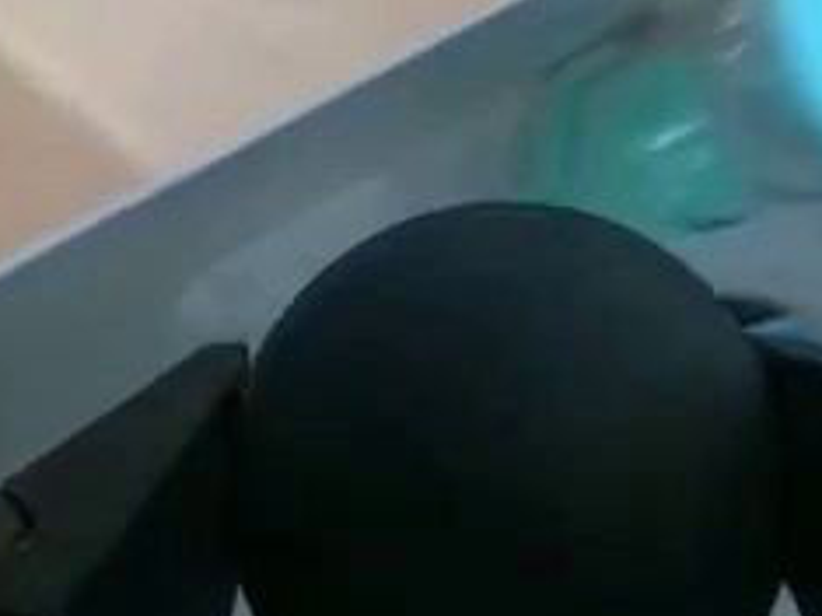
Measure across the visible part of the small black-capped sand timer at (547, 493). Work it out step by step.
True size: about 4.4 cm
Opposite edges: (239, 493), (778, 493)
Size in pixels = 778 - 239 = 539 px
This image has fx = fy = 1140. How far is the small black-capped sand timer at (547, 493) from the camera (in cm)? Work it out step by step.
Depth = focal length * true size / size in pixels = 1140 * 4.4 / 539 = 9.3 cm
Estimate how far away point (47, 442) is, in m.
0.201
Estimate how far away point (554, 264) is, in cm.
9.5
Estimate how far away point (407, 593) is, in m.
0.088
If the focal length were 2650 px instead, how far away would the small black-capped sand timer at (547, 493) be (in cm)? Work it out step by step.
Depth = focal length * true size / size in pixels = 2650 * 4.4 / 539 = 21.6 cm
